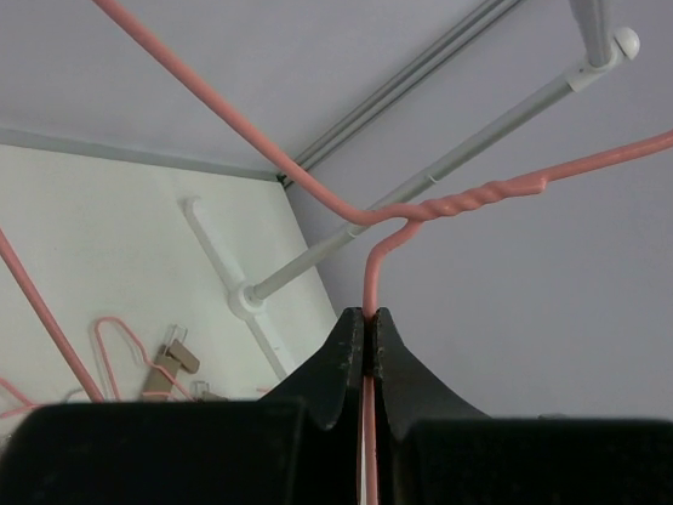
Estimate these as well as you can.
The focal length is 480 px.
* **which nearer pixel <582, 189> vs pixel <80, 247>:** pixel <80, 247>
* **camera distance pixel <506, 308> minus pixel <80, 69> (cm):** 19.9
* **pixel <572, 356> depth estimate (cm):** 73.7
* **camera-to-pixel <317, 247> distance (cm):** 65.4
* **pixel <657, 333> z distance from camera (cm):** 66.8
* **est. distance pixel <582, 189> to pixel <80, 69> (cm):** 72.1
